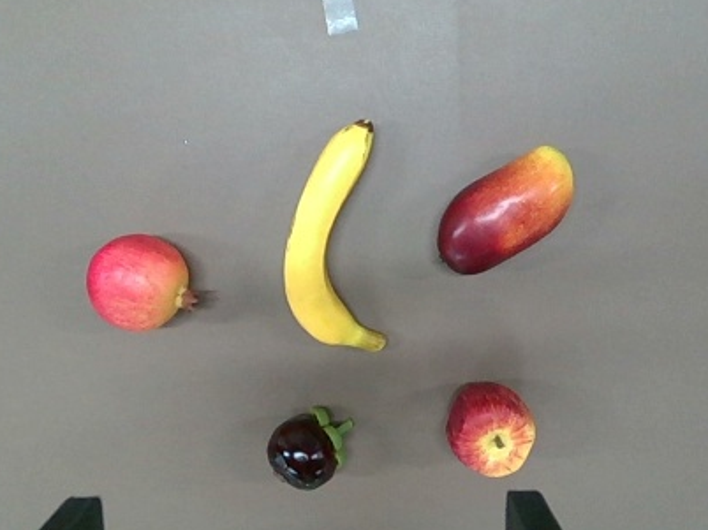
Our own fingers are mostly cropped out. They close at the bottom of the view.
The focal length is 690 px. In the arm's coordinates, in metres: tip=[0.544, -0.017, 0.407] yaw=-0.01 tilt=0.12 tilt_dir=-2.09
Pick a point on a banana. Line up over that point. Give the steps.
Banana: at (317, 307)
Where the gripper would land: (368, 233)
Error right in the picture ~ -0.039 m
Error up in the picture ~ -0.054 m
Picture right, in the arm's axes = (cos(yaw), sin(yaw)) = (cos(-0.01), sin(-0.01)) = (1.000, -0.010)
Picture up, in the arm's axes = (-sin(yaw), cos(yaw)) = (0.010, 1.000)
Move = error right * picture right + error up * picture up = -0.039 * (1.000, -0.010) + (-0.054) * (0.010, 1.000) = (-0.040, -0.054) m
Target = tip + move = (0.544, -0.017) + (-0.040, -0.054) = (0.504, -0.071) m
Distance to move = sqrt((-0.040)**2 + (-0.054)**2) = 0.067 m
Already lined up (within 0.02 m)? 0.067 >= 0.02, so no
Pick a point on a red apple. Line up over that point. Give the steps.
Red apple: at (490, 428)
Where the gripper would land: (368, 233)
Error right in the picture ~ 0.096 m
Error up in the picture ~ -0.146 m
Picture right, in the arm's axes = (cos(yaw), sin(yaw)) = (cos(-0.01), sin(-0.01)) = (1.000, -0.010)
Picture up, in the arm's axes = (-sin(yaw), cos(yaw)) = (0.010, 1.000)
Move = error right * picture right + error up * picture up = 0.096 * (1.000, -0.010) + (-0.146) * (0.010, 1.000) = (0.095, -0.147) m
Target = tip + move = (0.544, -0.017) + (0.095, -0.147) = (0.639, -0.164) m
Distance to move = sqrt(0.095**2 + (-0.147)**2) = 0.175 m
Already lined up (within 0.02 m)? 0.175 >= 0.02, so no
